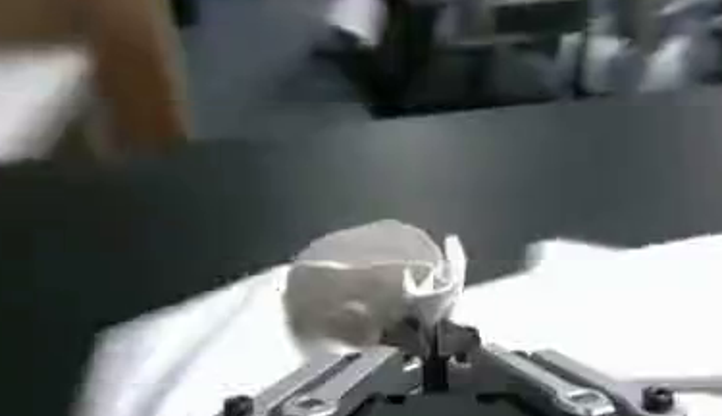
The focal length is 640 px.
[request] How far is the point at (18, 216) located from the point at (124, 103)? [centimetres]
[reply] 70.3 cm
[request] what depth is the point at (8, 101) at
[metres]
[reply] 0.844 m
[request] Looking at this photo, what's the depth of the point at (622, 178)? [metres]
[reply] 0.487 m
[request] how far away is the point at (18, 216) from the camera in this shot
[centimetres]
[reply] 52.0 cm
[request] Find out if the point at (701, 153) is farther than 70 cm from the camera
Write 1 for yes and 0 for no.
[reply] 0
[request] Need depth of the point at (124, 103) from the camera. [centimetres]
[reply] 117.5 cm
